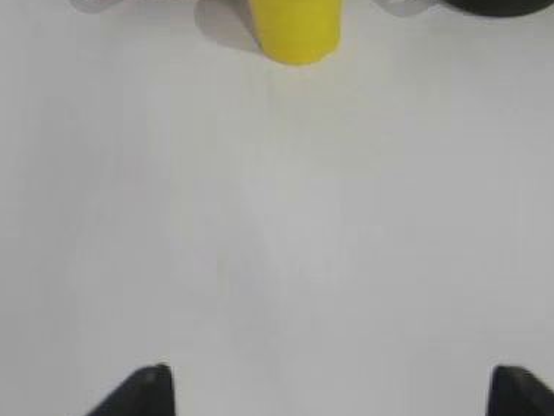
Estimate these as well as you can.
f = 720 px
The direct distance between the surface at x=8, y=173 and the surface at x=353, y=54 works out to 19.8 cm.
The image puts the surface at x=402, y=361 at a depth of 29.3 cm.
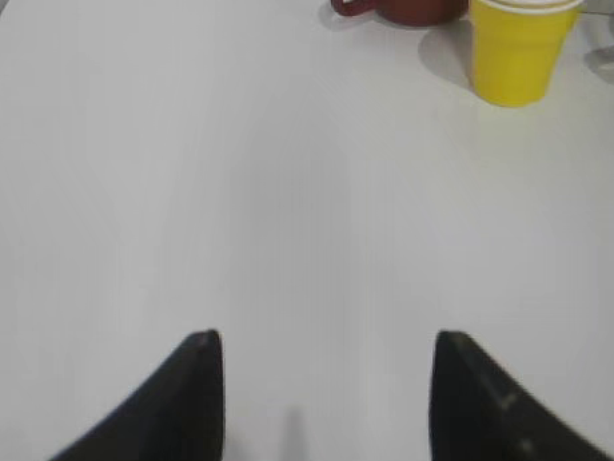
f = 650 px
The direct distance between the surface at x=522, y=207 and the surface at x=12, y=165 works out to 30.8 cm.
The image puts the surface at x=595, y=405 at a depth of 28.6 cm.
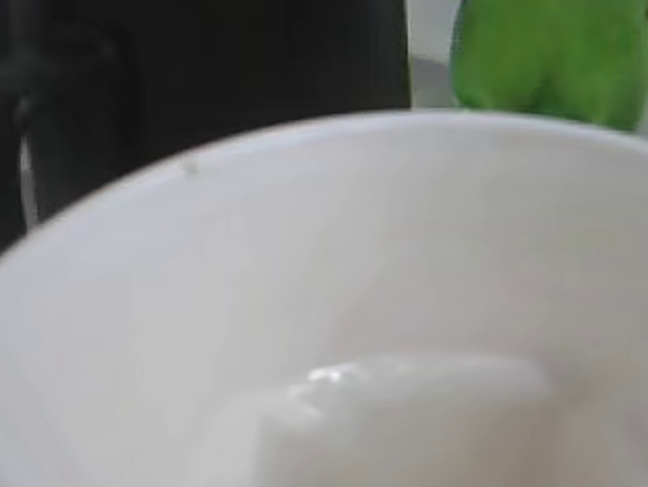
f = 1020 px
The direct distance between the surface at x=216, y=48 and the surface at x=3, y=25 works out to 17.8 cm.
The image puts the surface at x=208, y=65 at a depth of 19.1 cm.
